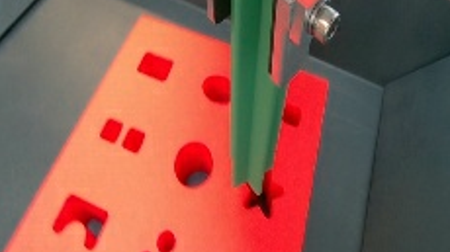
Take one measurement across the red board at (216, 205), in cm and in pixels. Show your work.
Physical span: about 22.8 cm
Opposite edges: (62, 149), (301, 236)
Span in the image = sqrt((301 - 62)^2 + (236 - 149)^2) = 254 px
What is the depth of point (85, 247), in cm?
25.0
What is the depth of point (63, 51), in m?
0.403
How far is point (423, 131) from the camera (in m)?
0.310
